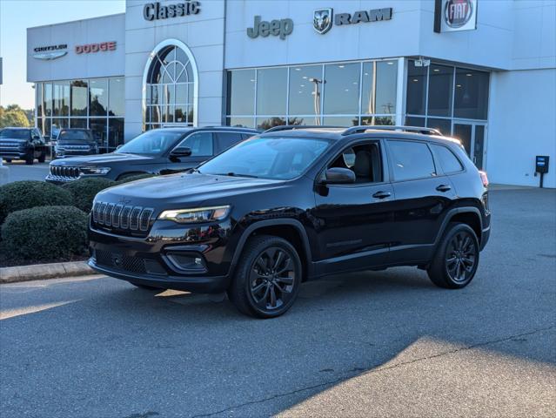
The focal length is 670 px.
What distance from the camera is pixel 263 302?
6.22 m

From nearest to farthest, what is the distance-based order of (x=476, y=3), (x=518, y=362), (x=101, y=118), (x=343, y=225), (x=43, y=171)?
(x=518, y=362), (x=343, y=225), (x=476, y=3), (x=43, y=171), (x=101, y=118)

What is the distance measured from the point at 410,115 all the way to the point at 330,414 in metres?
20.6

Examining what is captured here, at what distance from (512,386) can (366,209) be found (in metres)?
2.57

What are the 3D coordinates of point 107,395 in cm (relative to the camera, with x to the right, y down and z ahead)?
(-112, 122, 442)

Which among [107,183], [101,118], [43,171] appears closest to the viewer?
[107,183]

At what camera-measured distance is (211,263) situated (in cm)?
584

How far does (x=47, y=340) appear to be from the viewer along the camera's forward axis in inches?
217

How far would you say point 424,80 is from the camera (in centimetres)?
2414

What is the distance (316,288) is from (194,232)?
2.41 meters

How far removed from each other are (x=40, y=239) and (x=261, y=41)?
20834 millimetres

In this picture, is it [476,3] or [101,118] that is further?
[101,118]

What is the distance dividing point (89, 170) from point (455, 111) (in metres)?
17.8

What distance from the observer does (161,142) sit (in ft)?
42.2

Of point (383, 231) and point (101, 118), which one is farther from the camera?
point (101, 118)

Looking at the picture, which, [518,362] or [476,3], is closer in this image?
[518,362]

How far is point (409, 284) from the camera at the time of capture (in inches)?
324

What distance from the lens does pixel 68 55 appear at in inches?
1515

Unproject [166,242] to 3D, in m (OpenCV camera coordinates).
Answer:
(-0.96, 0.29, 5.81)

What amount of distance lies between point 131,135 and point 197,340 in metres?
29.2

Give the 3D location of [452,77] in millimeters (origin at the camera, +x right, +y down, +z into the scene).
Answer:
(6623, -4992, 25547)

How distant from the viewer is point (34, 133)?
110ft

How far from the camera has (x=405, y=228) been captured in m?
7.34
